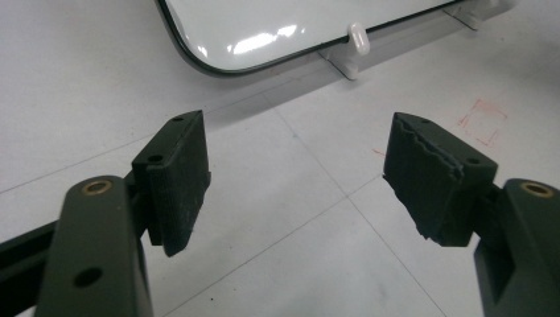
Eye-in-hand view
the point at (312, 227) depth from viewpoint: 14.8 centimetres
the point at (202, 252) distance from viewpoint: 13.3 centimetres
the point at (461, 160) observed depth: 7.4 centimetres
